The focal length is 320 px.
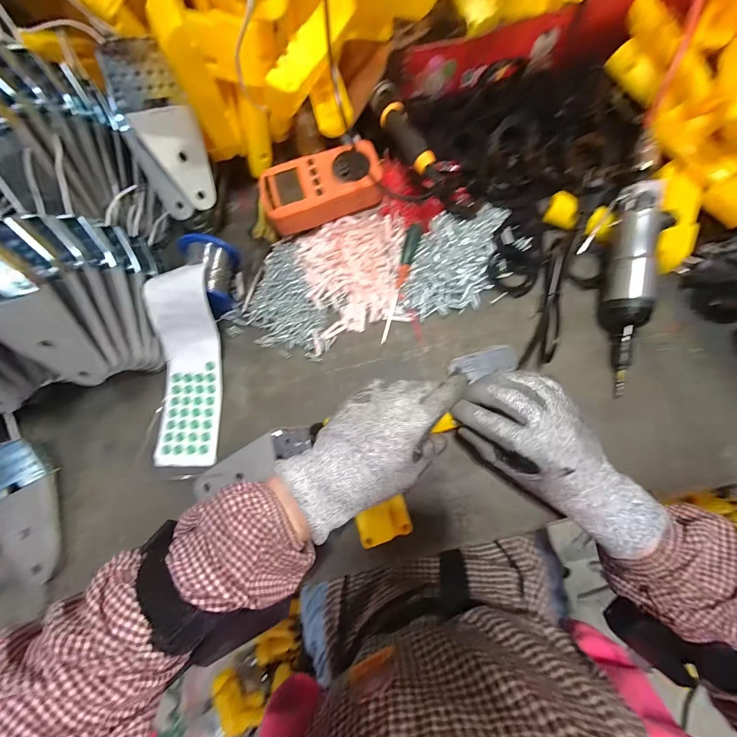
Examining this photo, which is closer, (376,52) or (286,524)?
(286,524)

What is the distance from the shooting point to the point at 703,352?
329mm

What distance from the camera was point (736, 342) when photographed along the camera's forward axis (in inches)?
12.90

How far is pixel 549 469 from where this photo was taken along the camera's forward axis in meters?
0.24

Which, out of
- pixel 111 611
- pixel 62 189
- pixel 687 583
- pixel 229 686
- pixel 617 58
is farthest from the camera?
pixel 229 686

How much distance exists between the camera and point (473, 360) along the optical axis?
0.34 meters

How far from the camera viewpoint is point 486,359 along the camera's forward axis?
0.34 metres

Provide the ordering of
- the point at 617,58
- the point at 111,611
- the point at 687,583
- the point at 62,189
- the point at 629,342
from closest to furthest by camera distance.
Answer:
the point at 111,611 < the point at 687,583 < the point at 62,189 < the point at 629,342 < the point at 617,58

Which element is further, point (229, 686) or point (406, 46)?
point (229, 686)

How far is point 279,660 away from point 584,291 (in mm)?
1136

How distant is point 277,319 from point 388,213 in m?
0.18

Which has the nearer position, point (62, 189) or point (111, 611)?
point (111, 611)

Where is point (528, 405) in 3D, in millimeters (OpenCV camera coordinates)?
(128, 29, 254)

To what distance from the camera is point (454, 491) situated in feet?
1.02

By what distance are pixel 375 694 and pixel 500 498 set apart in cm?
18.5

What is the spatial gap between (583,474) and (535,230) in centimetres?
27.4

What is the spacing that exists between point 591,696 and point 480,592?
0.18 meters

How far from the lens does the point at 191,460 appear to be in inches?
13.19

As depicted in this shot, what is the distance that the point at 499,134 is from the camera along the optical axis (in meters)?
0.38

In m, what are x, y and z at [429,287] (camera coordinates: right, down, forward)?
(0.068, -0.090, 0.356)

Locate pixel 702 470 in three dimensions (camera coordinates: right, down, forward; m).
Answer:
(0.325, 0.099, 0.309)

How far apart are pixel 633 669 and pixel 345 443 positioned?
363mm

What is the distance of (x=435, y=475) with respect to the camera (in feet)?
1.04
